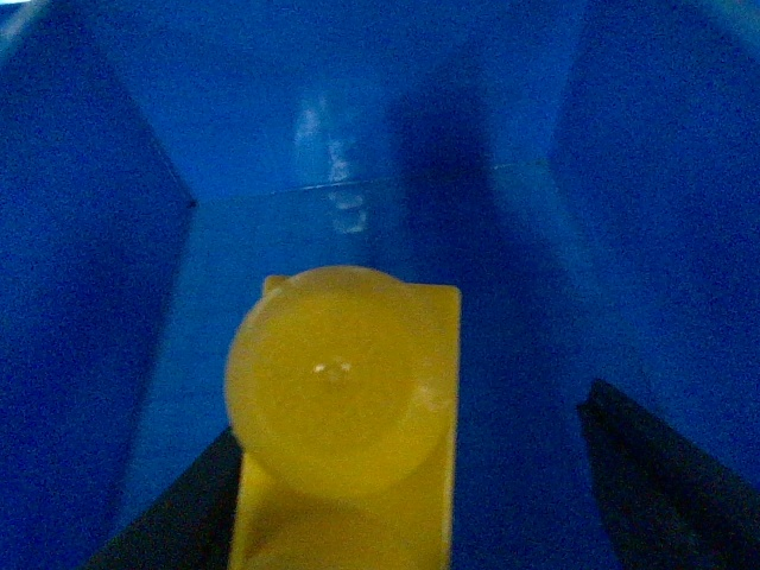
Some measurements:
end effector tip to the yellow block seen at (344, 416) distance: 3.9 centimeters
